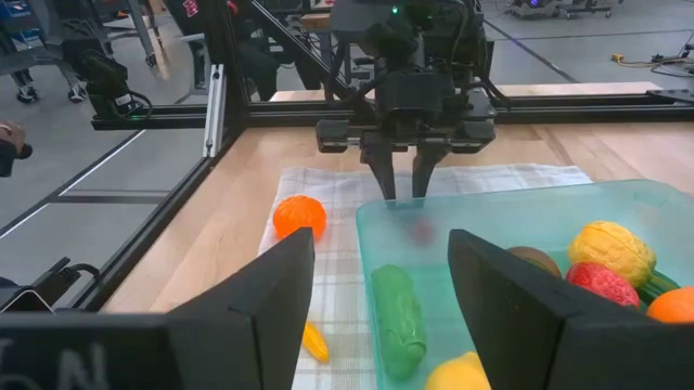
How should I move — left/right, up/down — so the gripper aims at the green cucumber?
2.4 cm to the right; 11.0 cm down

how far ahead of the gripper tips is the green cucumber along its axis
10.0 cm

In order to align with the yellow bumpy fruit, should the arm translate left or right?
Right

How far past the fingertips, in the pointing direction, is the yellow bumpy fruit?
13.5 cm

